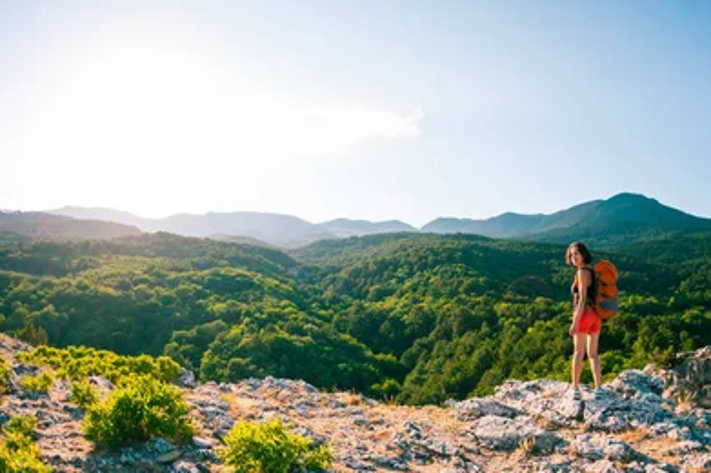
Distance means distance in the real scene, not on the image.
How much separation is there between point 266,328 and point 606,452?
226 feet

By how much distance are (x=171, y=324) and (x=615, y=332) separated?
65.3 meters

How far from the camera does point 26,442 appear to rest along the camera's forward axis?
897cm

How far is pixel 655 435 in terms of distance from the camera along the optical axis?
9843 mm

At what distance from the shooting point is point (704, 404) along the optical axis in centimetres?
1254

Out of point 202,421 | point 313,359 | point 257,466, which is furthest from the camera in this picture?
point 313,359

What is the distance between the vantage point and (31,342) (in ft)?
72.0

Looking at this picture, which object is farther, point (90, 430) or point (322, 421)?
point (322, 421)

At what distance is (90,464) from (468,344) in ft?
222

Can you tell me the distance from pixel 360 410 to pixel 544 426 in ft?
16.6

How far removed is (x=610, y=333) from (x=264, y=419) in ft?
176

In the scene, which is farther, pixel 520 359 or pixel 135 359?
pixel 520 359

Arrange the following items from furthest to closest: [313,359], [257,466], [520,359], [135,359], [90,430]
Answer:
[313,359], [520,359], [135,359], [90,430], [257,466]

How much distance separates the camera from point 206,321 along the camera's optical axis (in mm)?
83554

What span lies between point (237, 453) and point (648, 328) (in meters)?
53.2

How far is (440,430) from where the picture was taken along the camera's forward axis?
11.9 metres

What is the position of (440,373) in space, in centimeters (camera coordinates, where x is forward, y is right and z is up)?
(6936, 1265, -2007)

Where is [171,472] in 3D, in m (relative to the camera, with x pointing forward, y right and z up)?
(8.86, -3.09, -4.09)

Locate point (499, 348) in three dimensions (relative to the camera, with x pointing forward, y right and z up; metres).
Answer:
(65.32, 20.06, -15.65)

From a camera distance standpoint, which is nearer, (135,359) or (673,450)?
(673,450)

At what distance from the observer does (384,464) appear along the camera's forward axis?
9.82 m

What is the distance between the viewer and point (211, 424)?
37.5 feet

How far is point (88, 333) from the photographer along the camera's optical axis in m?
77.3
